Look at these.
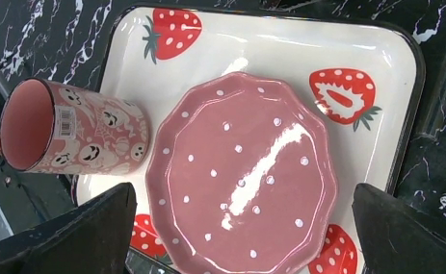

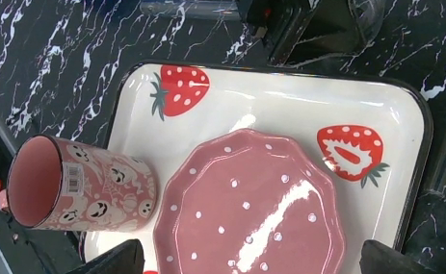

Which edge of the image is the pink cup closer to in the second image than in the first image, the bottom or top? Bottom.
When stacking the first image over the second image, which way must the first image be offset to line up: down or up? Down.
